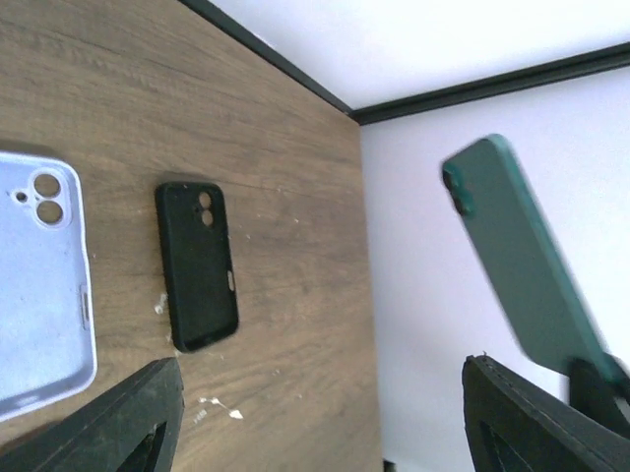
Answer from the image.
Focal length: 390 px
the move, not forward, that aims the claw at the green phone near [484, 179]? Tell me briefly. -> I'd say 9.3 cm right and 1.1 cm up.
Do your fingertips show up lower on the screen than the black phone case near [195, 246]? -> Yes.
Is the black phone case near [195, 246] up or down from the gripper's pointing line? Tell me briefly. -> The gripper should go down.
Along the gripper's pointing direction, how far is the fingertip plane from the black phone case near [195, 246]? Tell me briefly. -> Roughly 25.1 cm ahead of the tips.
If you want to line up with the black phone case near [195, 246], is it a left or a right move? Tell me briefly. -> Hmm, left.
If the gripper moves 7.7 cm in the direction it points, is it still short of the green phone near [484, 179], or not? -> yes
